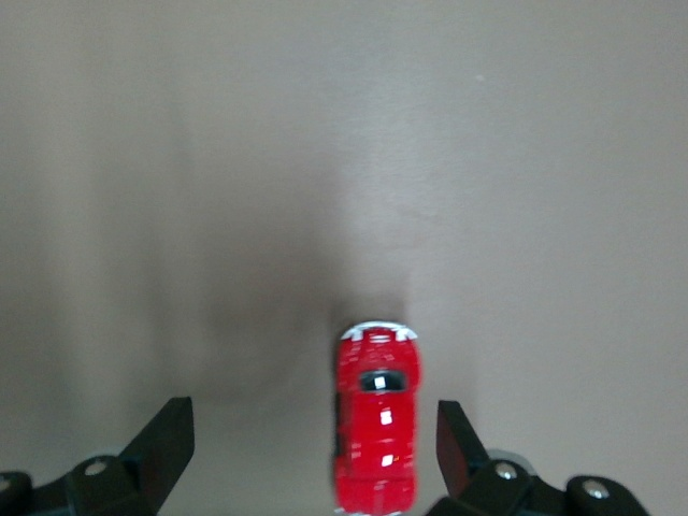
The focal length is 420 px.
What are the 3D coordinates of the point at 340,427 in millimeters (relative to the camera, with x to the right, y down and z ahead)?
(-3, 84, 208)

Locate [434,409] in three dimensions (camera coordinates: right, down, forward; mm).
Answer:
(53, 89, 247)

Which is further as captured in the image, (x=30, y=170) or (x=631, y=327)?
(x=631, y=327)

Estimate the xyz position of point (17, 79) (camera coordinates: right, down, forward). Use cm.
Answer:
(-16.7, -9.2, 21.0)

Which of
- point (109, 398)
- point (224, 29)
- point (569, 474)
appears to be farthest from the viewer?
point (569, 474)

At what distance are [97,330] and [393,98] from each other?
0.21m

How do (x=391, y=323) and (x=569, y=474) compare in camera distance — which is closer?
(x=391, y=323)

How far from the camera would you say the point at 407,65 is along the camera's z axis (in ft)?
0.72

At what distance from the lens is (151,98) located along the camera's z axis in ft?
0.71

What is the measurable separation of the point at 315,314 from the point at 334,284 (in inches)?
0.80

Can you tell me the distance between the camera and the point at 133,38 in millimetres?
211

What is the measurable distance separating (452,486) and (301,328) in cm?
12.8

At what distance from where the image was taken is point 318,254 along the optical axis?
0.23 meters

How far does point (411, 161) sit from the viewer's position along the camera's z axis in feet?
0.75

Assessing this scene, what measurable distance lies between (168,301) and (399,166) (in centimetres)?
14.8

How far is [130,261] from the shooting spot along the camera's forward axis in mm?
225

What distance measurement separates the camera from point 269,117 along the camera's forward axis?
0.22m

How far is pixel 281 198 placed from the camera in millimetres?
226

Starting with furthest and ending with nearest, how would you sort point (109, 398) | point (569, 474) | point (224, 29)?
point (569, 474) > point (109, 398) > point (224, 29)

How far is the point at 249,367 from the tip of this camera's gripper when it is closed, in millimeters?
86

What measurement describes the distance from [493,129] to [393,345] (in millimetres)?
130

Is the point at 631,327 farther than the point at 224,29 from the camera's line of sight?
Yes

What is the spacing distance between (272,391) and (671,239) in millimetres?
250

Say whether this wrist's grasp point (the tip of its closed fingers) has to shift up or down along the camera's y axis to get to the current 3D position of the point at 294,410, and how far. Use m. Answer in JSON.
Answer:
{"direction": "down", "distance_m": 0.028}

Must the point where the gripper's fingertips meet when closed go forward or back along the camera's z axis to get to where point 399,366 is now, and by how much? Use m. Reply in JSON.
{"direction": "forward", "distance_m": 0.041}

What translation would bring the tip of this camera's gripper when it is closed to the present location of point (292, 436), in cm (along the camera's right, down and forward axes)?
(-2.1, 4.5, 8.0)

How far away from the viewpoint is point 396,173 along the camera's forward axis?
0.748 ft
